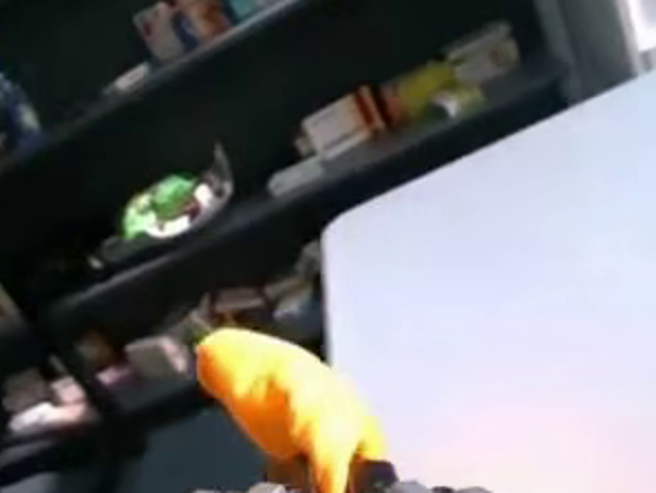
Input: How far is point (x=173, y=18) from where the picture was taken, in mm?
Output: 1733 millimeters.
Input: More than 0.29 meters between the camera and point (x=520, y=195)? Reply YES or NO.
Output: YES.
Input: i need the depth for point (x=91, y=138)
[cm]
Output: 190.0 centimeters.
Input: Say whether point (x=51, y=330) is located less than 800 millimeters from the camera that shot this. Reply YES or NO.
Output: NO.
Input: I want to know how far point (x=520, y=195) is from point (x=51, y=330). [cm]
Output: 146.8 centimeters.
